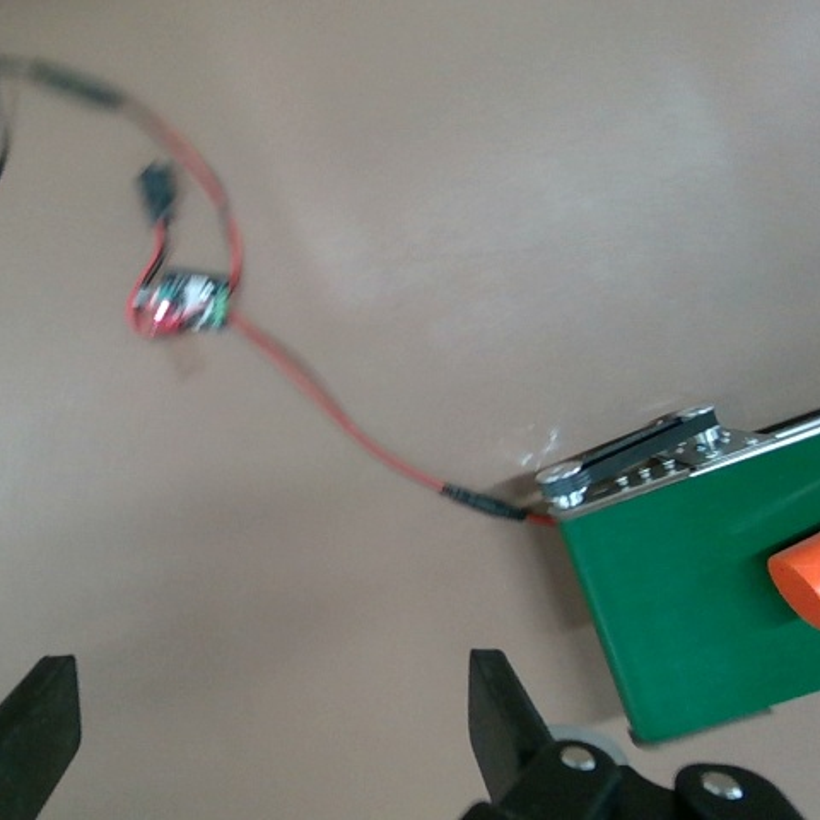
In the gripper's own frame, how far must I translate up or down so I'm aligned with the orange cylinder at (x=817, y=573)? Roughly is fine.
4 centimetres down

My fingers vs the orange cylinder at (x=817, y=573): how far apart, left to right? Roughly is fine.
28 centimetres to the right

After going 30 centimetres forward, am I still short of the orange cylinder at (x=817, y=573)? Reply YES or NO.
NO

